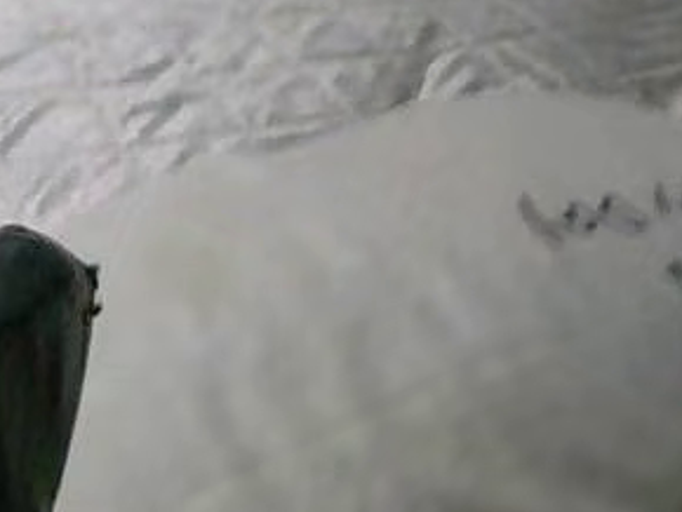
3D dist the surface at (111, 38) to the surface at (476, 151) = 49.9 centimeters
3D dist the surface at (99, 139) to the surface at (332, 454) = 47.9 centimeters
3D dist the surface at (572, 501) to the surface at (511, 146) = 19.6 centimeters
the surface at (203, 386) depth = 31.0 centimeters
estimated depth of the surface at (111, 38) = 84.4 centimeters
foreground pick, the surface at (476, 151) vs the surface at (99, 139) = The surface at (476, 151)
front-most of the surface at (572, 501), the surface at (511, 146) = The surface at (572, 501)
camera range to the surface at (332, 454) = 29.7 centimeters
